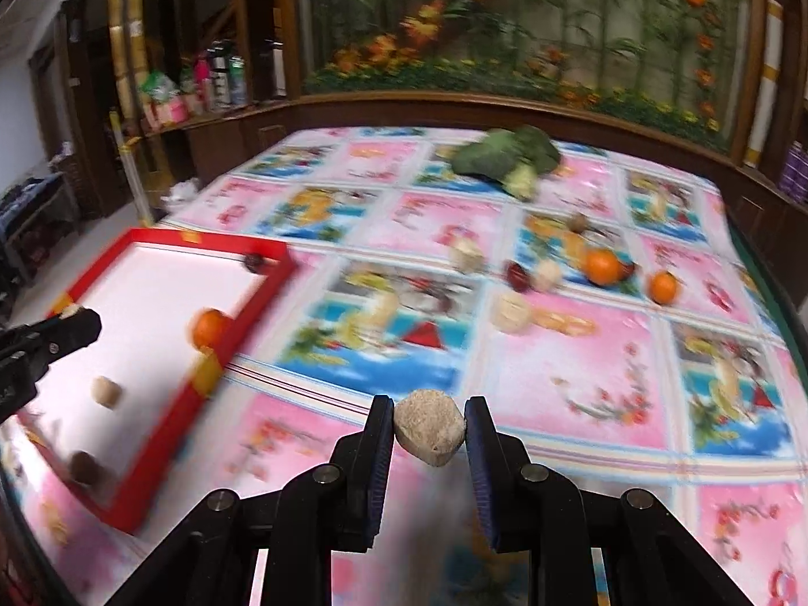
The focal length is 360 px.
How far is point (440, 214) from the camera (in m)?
0.377
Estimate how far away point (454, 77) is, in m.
1.091
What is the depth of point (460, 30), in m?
0.960
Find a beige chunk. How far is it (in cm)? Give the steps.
Position in the image: (428, 418)
Edges: (400, 402), (458, 447)
Size in pixels = sqrt((458 - 400)**2 + (447 - 402)**2) = 73 px
Real size ~ 2.5 cm
Depth = focal length * real size / size in pixels = 360 * 2.5 / 73 = 12.3 cm
